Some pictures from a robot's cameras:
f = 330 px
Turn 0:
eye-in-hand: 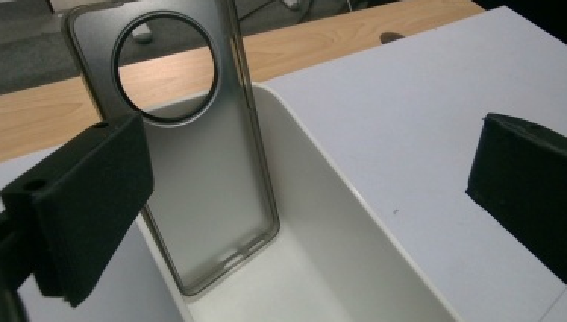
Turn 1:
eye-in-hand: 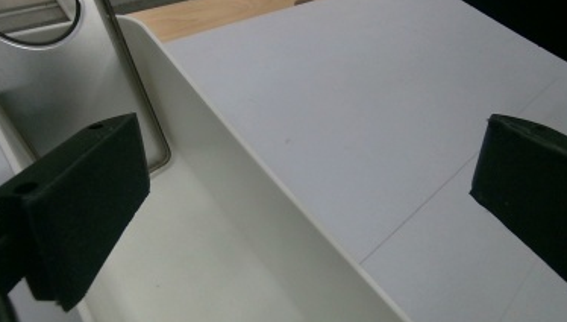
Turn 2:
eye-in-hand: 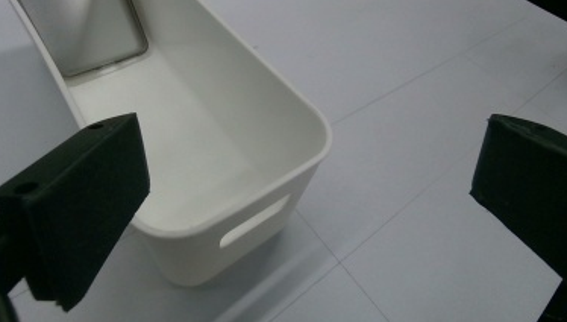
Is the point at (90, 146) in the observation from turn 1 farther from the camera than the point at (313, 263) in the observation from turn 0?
Nope.

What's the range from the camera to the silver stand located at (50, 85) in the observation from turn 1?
7.9 inches.

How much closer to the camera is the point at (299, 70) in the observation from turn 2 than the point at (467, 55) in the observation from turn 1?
4.8 inches.

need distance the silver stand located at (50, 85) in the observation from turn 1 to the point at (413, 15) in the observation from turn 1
18.9 inches.

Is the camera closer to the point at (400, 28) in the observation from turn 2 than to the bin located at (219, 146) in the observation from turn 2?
Nope.

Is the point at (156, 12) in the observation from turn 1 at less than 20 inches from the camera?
Yep.

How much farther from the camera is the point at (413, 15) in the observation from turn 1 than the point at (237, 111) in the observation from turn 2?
10.3 inches.

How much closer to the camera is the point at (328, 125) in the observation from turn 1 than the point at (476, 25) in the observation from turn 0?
6.6 inches.

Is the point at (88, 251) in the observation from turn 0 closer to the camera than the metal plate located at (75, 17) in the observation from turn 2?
Yep.

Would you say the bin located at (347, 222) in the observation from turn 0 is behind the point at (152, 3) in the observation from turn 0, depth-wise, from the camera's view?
Yep.

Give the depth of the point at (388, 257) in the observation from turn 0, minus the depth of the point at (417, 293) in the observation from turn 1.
-3.2 inches.

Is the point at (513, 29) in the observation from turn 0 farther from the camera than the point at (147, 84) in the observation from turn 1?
Yep.

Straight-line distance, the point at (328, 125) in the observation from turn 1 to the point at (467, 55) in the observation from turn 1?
10.7 inches.

